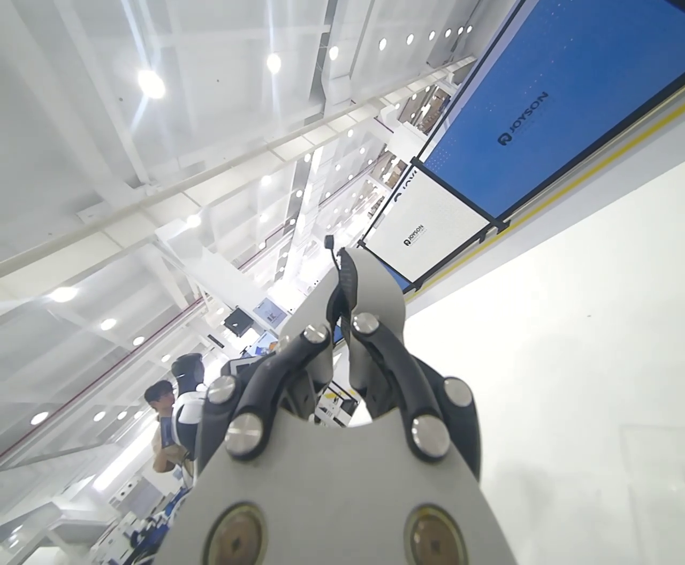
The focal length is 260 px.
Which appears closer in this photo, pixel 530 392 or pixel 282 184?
pixel 530 392

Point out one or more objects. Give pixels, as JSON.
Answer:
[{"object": "zip tie", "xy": [329, 244]}]

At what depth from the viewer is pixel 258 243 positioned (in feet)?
23.794

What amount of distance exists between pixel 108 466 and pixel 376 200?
10900 mm

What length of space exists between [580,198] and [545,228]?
268mm

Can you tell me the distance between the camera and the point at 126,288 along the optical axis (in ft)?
16.930

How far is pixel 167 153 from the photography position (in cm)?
409.8

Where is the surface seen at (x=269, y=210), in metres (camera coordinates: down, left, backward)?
(-1.700, 2.137, -6.726)

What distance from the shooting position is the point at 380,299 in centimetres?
11.1

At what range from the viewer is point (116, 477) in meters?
5.836

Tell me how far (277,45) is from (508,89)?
4.319 meters

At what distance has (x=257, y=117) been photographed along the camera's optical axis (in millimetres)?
4978

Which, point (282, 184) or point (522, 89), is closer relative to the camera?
point (522, 89)

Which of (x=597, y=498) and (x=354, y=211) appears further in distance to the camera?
(x=354, y=211)

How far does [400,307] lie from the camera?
113 millimetres

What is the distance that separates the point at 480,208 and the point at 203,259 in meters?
5.204

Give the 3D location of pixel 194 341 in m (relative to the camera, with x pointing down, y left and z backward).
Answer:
(2.207, 4.748, -7.438)

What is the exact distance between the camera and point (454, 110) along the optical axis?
6.697 ft
